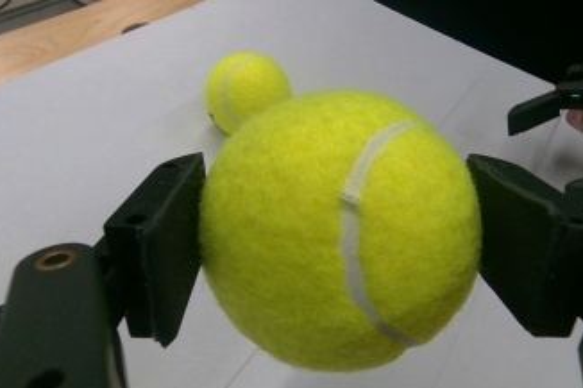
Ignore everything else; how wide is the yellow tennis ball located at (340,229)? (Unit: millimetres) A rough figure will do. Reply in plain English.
I'd put it at 66 millimeters.

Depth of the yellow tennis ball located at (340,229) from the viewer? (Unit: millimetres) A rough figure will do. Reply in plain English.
77 millimeters from the camera.

